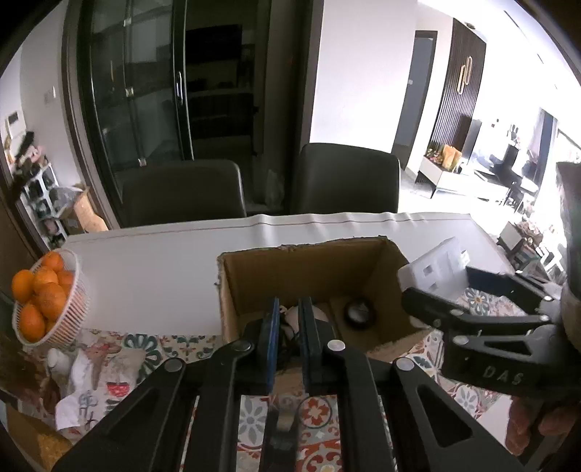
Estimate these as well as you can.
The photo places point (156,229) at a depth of 50 cm.
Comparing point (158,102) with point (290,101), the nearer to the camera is point (158,102).
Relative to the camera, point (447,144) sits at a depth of 207 cm.
